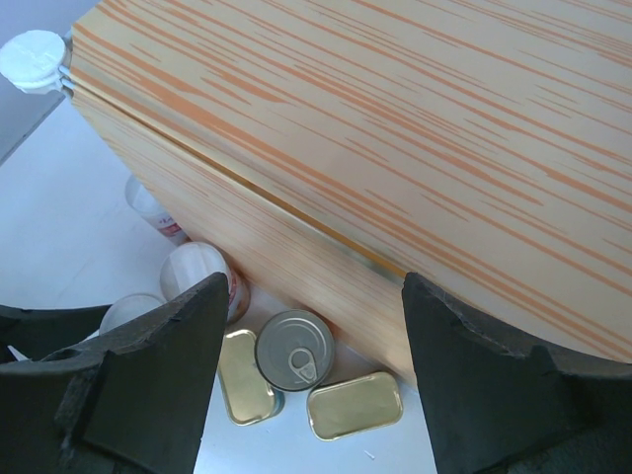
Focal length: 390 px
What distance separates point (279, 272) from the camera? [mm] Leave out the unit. 308
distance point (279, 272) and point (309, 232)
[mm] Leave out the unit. 132
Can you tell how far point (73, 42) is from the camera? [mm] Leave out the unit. 212
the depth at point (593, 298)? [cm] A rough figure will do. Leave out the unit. 16
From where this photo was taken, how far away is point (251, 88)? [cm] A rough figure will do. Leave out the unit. 20
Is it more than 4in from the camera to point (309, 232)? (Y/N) Y
